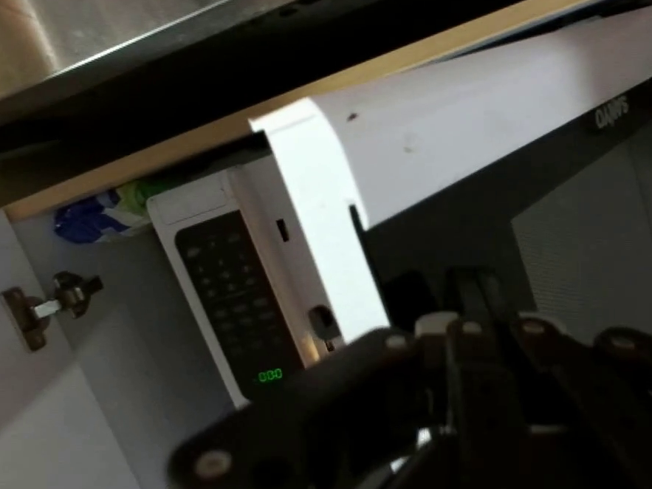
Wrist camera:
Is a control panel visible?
yes

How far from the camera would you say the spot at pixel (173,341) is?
71.5 cm, roughly.

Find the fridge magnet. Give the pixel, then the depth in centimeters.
I can't spot any fridge magnet.

